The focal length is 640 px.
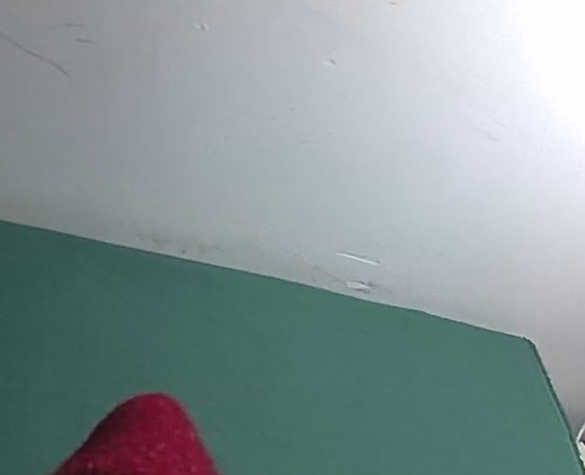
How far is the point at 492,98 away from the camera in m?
0.470

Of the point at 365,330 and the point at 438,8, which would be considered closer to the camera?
the point at 438,8

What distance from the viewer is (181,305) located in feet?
1.433

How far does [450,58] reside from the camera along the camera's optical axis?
44.2cm

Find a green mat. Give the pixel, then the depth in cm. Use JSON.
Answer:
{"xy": [99, 334], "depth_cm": 38.5}

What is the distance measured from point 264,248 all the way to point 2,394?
9.96 inches

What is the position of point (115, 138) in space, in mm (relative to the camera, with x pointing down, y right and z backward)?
(-71, -119, -424)

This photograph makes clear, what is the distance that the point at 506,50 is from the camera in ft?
1.461

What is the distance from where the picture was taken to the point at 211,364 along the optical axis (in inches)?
16.14

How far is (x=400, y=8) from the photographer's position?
0.409 metres

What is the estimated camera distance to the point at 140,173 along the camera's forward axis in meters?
0.446

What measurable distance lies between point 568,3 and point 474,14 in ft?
0.265

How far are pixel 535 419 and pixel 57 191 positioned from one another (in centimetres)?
45.1

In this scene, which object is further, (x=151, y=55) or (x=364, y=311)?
(x=364, y=311)

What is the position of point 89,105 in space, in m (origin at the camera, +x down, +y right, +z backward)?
(-0.090, -0.130, -0.403)

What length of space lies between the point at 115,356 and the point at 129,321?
33 millimetres

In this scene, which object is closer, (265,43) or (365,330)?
(265,43)

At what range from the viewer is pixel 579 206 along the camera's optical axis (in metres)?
0.568
